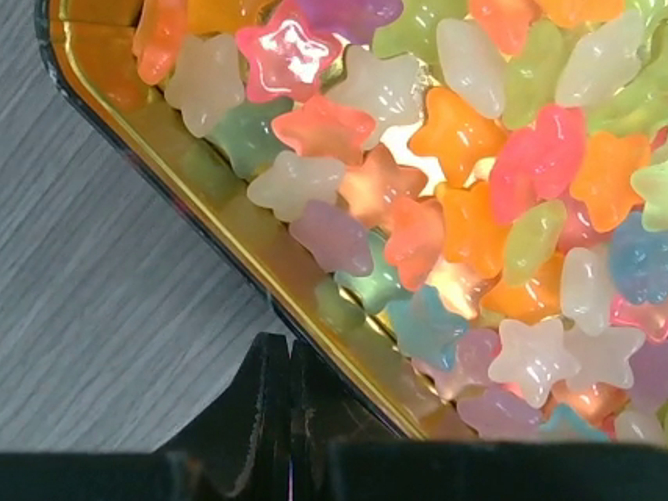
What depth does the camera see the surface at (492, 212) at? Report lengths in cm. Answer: The depth is 14.1 cm.
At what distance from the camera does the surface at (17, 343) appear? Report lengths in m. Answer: Roughly 0.163 m.
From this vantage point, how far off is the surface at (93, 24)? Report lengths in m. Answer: It's roughly 0.112 m from the lens.
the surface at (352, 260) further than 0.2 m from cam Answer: no
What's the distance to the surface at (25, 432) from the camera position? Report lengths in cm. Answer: 17.2 cm, roughly.
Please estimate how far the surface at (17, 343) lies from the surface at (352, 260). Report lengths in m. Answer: About 0.096 m.
